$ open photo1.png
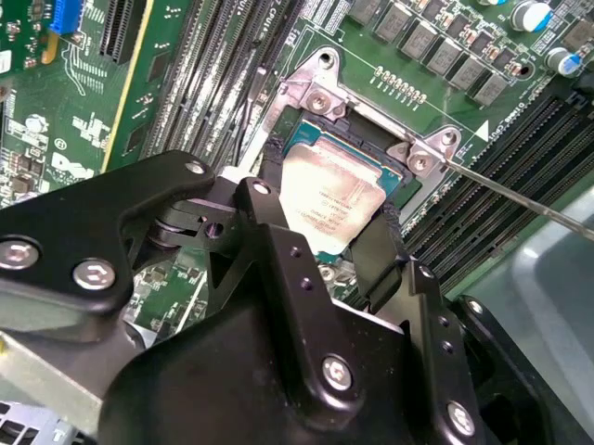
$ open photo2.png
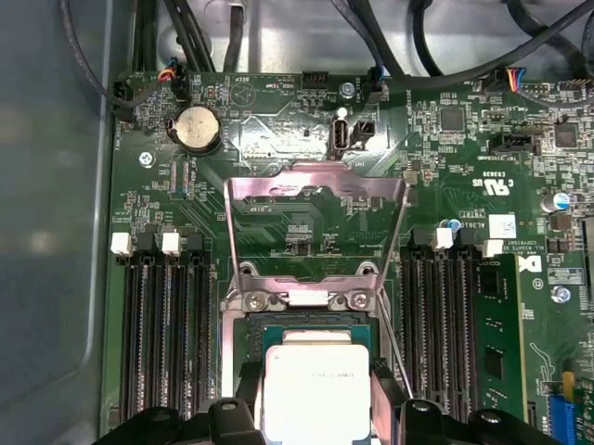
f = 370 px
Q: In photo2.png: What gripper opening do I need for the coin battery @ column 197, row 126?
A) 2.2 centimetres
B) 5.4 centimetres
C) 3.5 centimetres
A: A)
